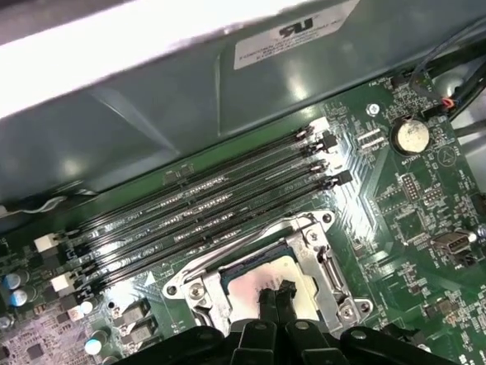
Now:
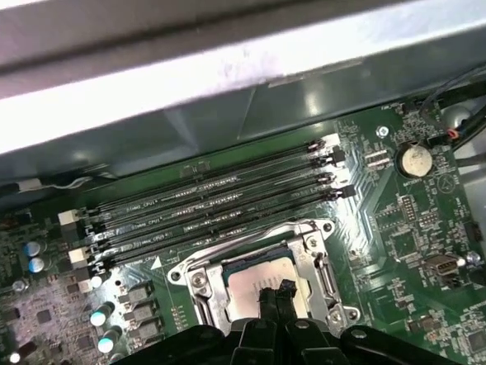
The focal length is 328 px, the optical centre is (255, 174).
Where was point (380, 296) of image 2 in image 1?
[392, 283]
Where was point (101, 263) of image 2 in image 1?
[89, 287]
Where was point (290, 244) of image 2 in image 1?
[289, 240]
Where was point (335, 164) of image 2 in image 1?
[327, 150]
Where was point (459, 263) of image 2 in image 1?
[470, 239]
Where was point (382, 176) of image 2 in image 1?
[378, 156]
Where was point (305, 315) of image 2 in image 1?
[311, 315]
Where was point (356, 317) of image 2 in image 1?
[368, 309]
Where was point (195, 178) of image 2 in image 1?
[180, 184]
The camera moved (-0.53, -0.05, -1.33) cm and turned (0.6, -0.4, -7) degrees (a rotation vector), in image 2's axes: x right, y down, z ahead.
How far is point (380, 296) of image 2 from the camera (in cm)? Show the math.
In image 1: (392, 283)
Lens distortion: small
With the camera's turn undone = (392, 283) rotated by (-0.6, 0.4, 7) degrees = (381, 303)
Parallax in y = 303 − 296 = 7 px, too small to triangulate
Depth by eye ≈ 20.4 cm
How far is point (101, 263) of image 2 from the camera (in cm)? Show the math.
In image 1: (89, 287)
Lens distortion: small
With the camera's turn undone = (89, 287) rotated by (-0.6, 0.4, 7) degrees = (79, 269)
Parallax in x = 79 − 101 = -22 px
Pixels from centre = 79 − 255 = -176 px
Depth = (focal length × move right − pixels from centre × move ahead) ÷ parallax = (328 × (-0.53) − (-176) × (-1.33)) ÷ (-22) = (-173.84 − 234.08) ÷ (-22) = -407.92 ÷ (-22) = 18.5 cm
